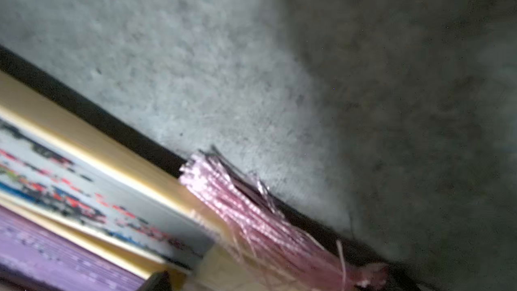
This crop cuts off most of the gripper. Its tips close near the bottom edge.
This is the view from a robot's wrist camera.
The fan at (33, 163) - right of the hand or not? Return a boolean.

false

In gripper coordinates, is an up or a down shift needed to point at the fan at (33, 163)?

Up.

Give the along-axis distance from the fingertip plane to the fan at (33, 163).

Roughly 0.006 meters.

